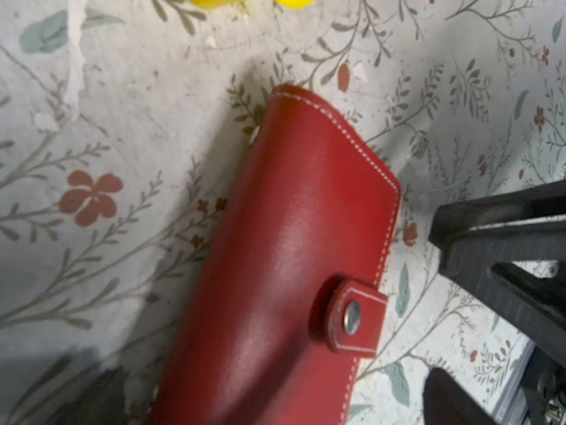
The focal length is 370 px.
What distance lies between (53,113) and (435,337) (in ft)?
0.65

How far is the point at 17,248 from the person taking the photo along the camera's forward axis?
0.276 ft

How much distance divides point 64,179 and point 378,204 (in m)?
0.10

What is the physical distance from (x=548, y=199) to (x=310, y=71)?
100 mm

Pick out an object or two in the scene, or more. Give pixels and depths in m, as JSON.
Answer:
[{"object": "card holder", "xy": [286, 294], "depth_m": 0.104}]

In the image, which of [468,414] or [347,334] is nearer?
[468,414]

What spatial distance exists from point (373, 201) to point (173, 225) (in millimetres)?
65

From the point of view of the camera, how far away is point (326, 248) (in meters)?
0.11

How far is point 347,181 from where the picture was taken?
0.12 m

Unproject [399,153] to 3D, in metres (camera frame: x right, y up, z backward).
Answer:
(0.054, 0.026, -0.174)

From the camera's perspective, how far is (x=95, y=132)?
92 mm

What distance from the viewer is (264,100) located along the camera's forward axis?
0.12m

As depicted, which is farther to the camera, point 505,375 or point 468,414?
point 505,375

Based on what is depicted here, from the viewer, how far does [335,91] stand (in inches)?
5.69

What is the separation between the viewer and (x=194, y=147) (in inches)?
4.30

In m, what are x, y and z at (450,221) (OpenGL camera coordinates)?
(0.066, -0.003, -0.150)

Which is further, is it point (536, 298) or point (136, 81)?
point (536, 298)

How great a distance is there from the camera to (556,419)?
294 millimetres
